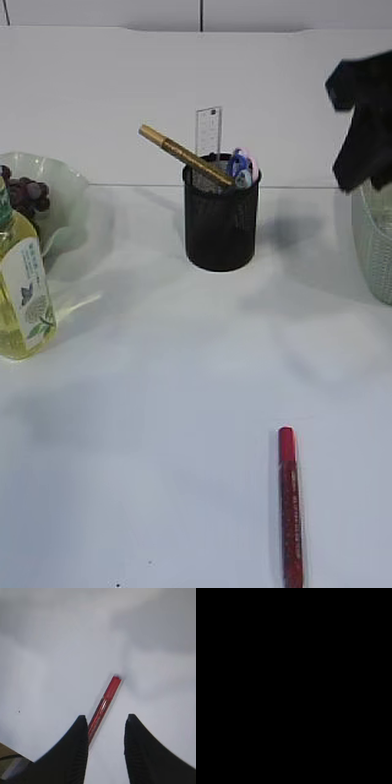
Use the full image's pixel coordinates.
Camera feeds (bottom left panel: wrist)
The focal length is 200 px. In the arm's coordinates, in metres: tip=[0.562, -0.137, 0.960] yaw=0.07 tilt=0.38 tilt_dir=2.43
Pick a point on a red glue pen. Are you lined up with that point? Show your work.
Red glue pen: at (106, 702)
Going straight down, the gripper lands at: (135, 678)
Error right in the picture: about -0.039 m
Error up in the picture: about -0.035 m
Picture right, in the arm's axes = (cos(yaw), sin(yaw)) = (cos(0.07), sin(0.07)) = (0.998, 0.070)
Picture up, in the arm's axes = (-sin(yaw), cos(yaw)) = (-0.070, 0.998)
Move = error right * picture right + error up * picture up = -0.039 * (0.998, 0.070) + (-0.035) * (-0.070, 0.998) = (-0.036, -0.038) m
Target = tip + move = (0.562, -0.137) + (-0.036, -0.038) = (0.526, -0.175) m
Length of the move = sqrt((-0.036)^2 + (-0.038)^2) = 0.052 m
Lined up (within 0.02 m)? 0.052 >= 0.02, so no
